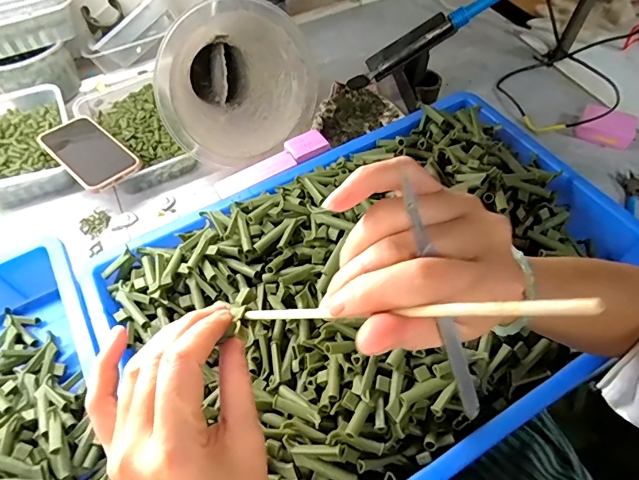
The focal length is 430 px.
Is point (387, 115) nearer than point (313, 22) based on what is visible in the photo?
Yes

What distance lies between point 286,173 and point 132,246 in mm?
202

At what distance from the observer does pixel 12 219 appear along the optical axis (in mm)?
623

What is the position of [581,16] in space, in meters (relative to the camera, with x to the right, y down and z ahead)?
(0.472, -0.400, 0.768)

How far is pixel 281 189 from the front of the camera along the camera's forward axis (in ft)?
1.714

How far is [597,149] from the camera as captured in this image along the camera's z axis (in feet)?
2.125

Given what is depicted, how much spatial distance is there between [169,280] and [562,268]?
14.36 inches

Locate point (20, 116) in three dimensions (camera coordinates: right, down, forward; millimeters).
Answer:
(-477, -196, 692)

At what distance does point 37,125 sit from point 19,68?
13.2cm

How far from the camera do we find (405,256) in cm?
18.4

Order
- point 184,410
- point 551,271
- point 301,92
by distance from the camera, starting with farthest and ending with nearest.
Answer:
point 301,92
point 551,271
point 184,410

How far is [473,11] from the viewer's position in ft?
2.123

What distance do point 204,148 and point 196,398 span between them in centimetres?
46.9

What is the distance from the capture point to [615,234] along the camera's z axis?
48.3 centimetres

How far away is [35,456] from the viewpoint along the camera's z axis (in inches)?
15.67

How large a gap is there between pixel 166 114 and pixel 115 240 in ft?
0.611

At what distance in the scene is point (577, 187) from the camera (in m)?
0.503

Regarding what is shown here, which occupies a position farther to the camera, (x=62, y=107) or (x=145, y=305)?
(x=62, y=107)

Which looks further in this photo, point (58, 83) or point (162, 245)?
point (58, 83)

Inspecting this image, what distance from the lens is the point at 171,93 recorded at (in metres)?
0.574

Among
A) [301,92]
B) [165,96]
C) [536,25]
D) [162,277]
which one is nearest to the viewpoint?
[162,277]

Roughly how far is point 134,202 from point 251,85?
0.861 feet

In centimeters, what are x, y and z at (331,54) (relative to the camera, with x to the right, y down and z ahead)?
(2.5, -37.8, 88.2)
